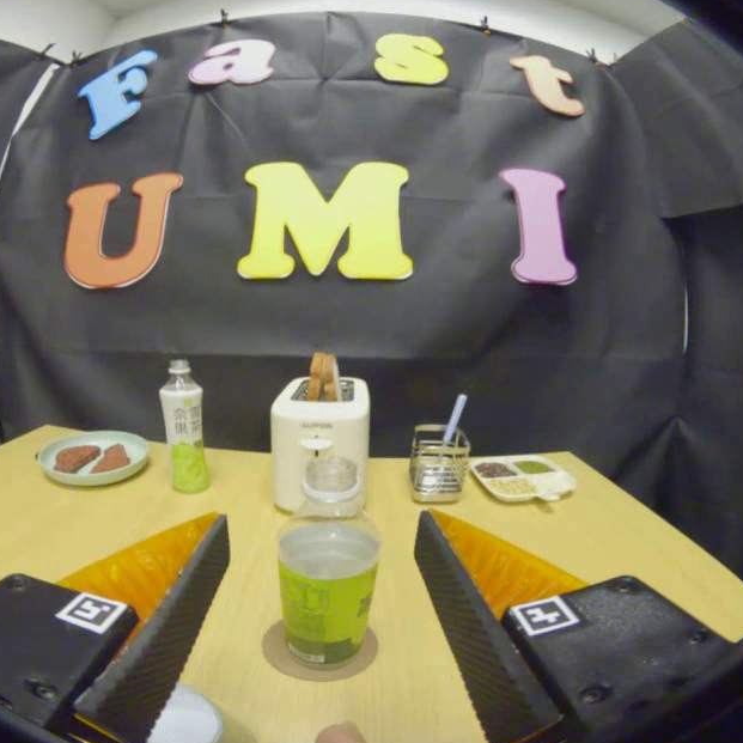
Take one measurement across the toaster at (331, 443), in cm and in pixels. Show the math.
Real size ~ 12.0 cm
Edges: (272, 443), (367, 443)
Size in pixels = 367 - 272 = 95 px
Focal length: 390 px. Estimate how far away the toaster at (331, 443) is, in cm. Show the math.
Depth = focal length * real size / size in pixels = 390 * 12.0 / 95 = 49.3 cm
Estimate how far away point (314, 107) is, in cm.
68.6
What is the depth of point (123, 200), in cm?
71.8
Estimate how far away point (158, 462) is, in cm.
62.2
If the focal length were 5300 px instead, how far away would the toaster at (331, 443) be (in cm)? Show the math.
Depth = focal length * real size / size in pixels = 5300 * 12.0 / 95 = 669.5 cm
